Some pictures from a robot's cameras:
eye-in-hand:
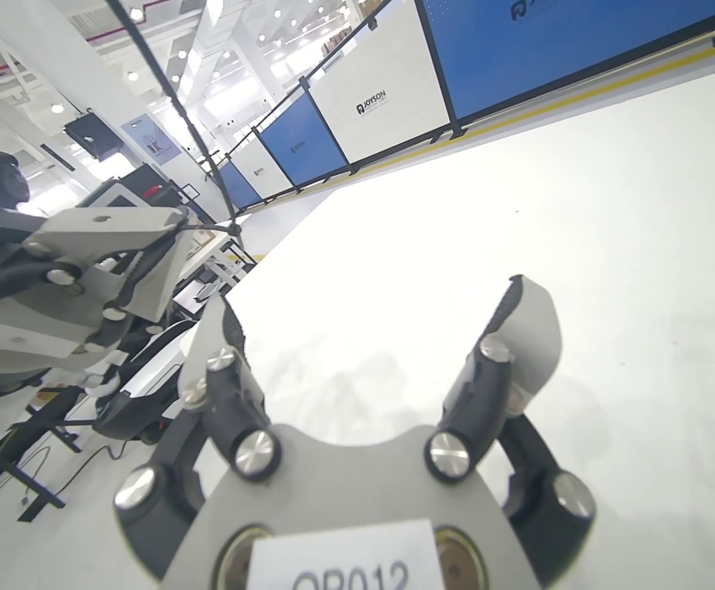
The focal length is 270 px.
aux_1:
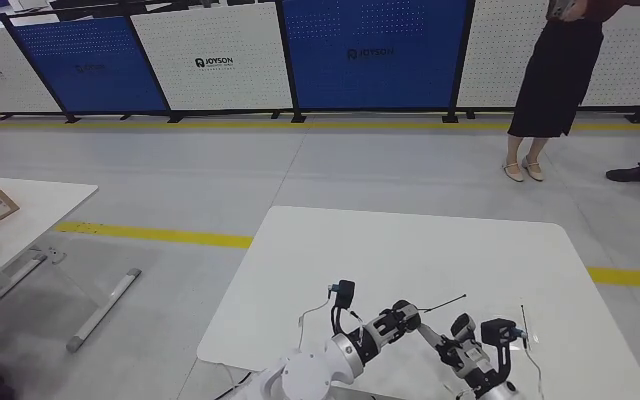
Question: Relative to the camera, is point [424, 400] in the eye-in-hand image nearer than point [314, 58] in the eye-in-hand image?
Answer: Yes.

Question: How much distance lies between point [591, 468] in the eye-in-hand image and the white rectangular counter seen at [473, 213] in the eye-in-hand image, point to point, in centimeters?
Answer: About 27.8 centimeters.

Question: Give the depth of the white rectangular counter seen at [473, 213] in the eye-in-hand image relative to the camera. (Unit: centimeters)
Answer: About 33.2 centimeters.

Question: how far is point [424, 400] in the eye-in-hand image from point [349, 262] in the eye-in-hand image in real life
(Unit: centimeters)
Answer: About 25.7 centimeters.

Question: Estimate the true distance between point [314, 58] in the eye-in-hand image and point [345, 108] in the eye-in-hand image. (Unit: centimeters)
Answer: About 426.0 centimeters.

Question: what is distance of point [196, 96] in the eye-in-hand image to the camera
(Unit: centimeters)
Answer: About 525.7 centimeters.

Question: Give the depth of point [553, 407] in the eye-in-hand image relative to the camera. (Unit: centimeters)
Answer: About 15.2 centimeters.

